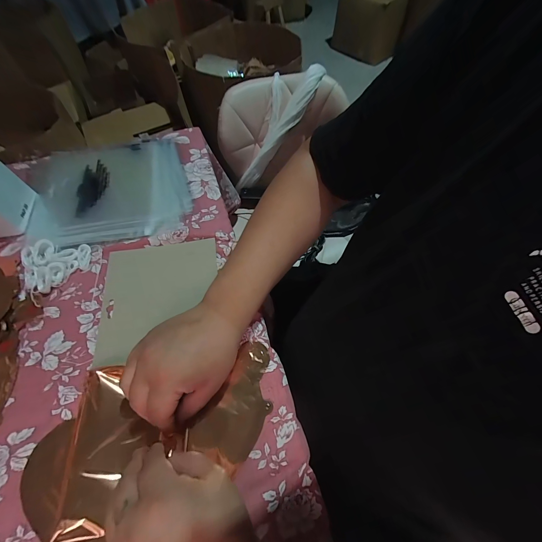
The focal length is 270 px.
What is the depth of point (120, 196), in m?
0.479
